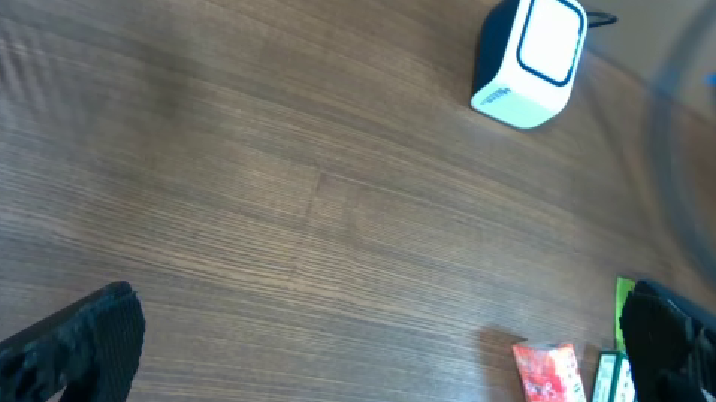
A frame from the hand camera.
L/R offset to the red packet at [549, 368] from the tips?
13.7 cm right, roughly.
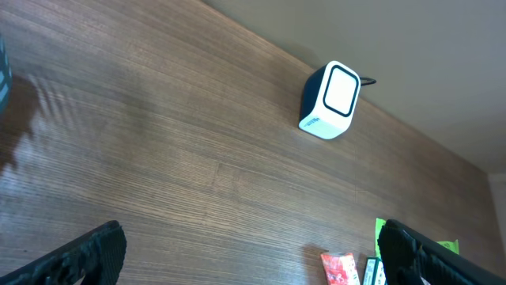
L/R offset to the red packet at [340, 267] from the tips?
13.7 cm right, roughly.
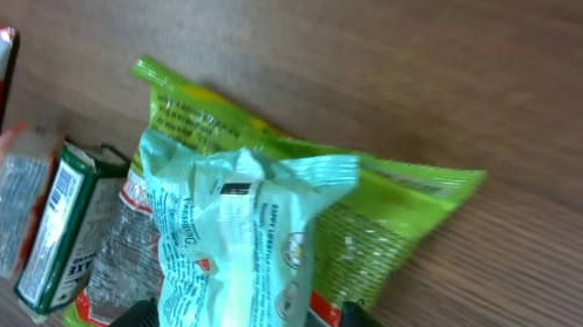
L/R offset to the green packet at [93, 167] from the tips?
7.6 cm left, roughly.
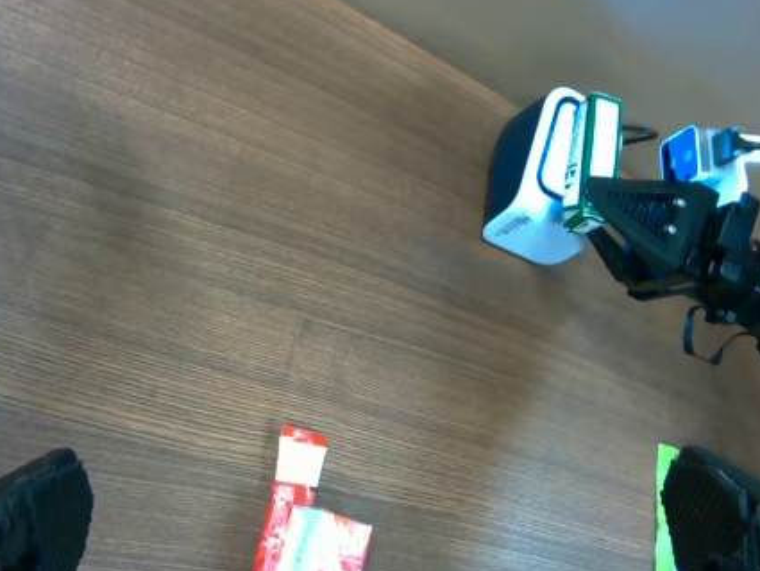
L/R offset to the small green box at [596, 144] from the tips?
16.7 cm right, roughly.
